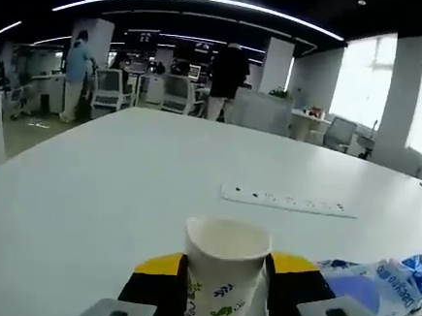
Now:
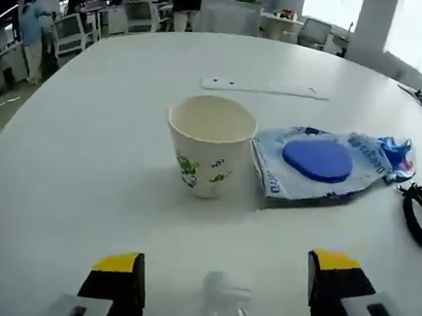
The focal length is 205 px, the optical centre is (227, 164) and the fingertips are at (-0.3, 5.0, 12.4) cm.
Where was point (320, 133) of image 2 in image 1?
[348, 265]
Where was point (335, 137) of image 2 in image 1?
[363, 268]
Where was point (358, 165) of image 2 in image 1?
[385, 301]
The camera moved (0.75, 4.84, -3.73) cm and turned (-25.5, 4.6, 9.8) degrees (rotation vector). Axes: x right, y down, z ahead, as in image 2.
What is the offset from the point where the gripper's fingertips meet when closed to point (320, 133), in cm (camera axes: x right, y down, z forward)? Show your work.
In image 1: (348, 265)
Lens distortion: too large to triangulate
Depth ≈ 29.7 cm
Right of the camera ≈ 14.7 cm
Down from the camera ≈ -4.9 cm
Offset = (right, down, depth) - fingertips = (14.7, -4.9, 29.7) - (-0.3, 5.0, 12.4) = (15.0, -9.9, 17.3) cm
Would closing now pinch that exact spot? no
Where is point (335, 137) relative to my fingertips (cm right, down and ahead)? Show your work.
In image 1: (363, 268)
Lens distortion: too large to triangulate
Depth ≈ 29.7 cm
Right of the camera ≈ 17.5 cm
Down from the camera ≈ -4.4 cm
Offset = (right, down, depth) - fingertips = (17.5, -4.4, 29.7) - (-0.3, 5.0, 12.4) = (17.8, -9.4, 17.3) cm
Would closing now pinch that exact spot? no
